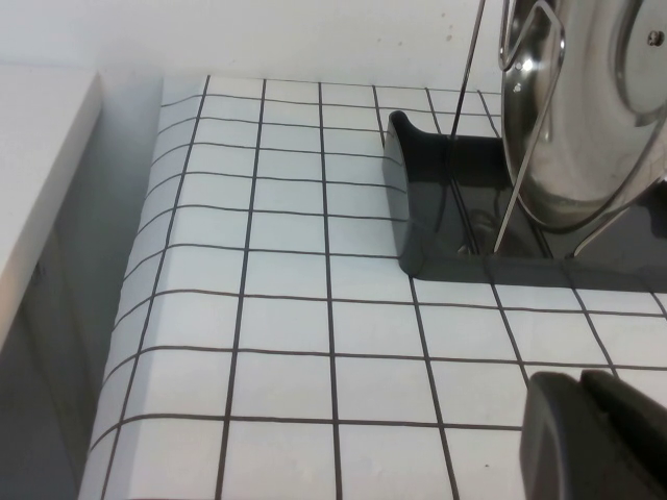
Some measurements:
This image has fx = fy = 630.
I'm trying to tell which is farther from the camera, the surface at (x=255, y=47) or the lid @ (x=594, y=125).
the surface at (x=255, y=47)

Find out if the surface at (x=290, y=335) is farther than 200 mm from the camera
Return a boolean.
true

Where along the depth axis is the surface at (x=479, y=150), counting from the camera (mm)?
500 mm

